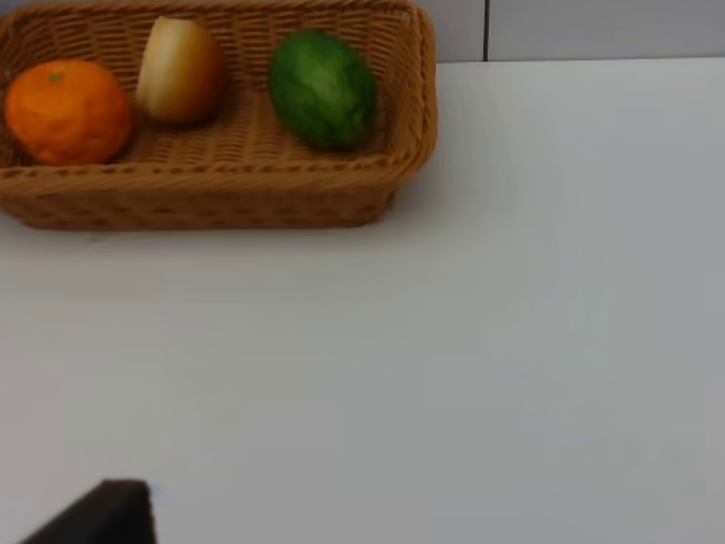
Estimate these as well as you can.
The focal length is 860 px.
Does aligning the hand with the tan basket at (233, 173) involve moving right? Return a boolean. False
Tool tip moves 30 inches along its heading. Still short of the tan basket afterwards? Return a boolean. False
